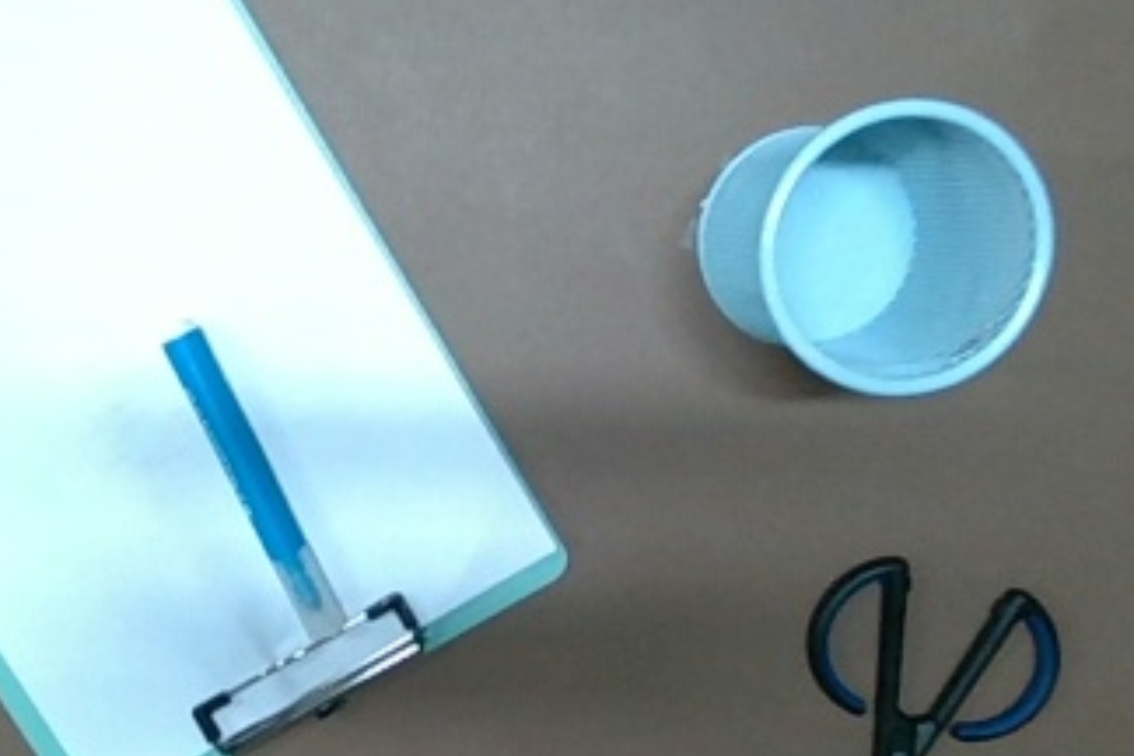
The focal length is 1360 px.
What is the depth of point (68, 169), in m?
0.508
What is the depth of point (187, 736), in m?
0.537
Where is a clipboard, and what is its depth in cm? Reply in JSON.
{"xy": [68, 162], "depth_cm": 50.7}
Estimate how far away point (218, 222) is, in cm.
50.9
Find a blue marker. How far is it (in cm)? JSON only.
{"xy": [190, 355], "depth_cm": 50.1}
